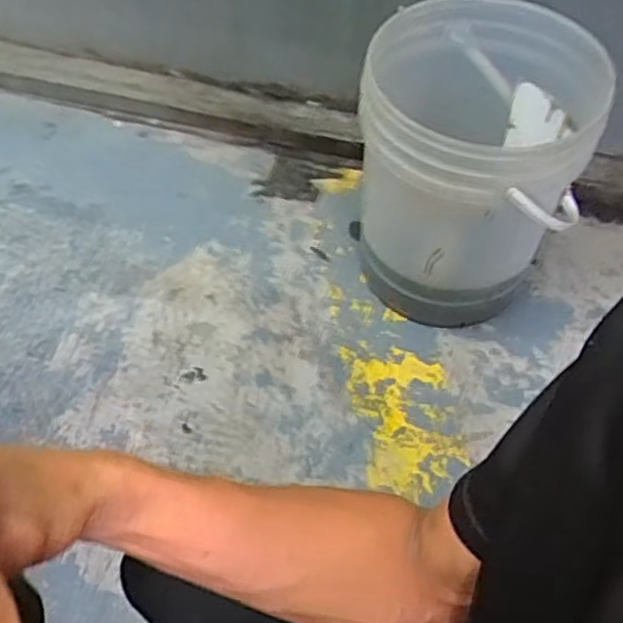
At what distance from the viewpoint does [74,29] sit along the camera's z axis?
1.479 m

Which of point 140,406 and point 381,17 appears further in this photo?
point 381,17

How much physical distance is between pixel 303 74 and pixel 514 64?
53.2cm

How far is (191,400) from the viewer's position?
1083mm

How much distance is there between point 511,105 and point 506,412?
454 millimetres

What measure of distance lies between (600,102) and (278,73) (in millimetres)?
643

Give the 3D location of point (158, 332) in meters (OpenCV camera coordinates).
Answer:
(-0.239, 0.032, 1.148)

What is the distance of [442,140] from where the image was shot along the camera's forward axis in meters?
0.859

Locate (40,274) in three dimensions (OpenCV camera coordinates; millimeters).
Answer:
(-441, -59, 1196)

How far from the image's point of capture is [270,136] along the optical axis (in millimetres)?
1391

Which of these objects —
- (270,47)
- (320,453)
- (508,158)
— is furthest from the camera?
(270,47)

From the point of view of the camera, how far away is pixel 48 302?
1171 millimetres

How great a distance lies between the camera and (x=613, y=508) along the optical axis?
12.57 inches

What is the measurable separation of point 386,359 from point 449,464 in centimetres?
18.9

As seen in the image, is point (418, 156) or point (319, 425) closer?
point (418, 156)

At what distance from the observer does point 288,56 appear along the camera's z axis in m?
1.420

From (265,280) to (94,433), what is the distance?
36.9 cm

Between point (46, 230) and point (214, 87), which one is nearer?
point (46, 230)

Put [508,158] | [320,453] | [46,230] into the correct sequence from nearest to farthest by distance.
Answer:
[508,158] → [320,453] → [46,230]

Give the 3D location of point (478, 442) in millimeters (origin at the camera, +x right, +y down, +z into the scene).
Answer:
(236, 186, 1045)

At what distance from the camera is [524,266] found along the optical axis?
109.4cm

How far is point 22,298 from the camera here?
1172mm

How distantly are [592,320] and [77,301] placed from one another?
2.710 feet
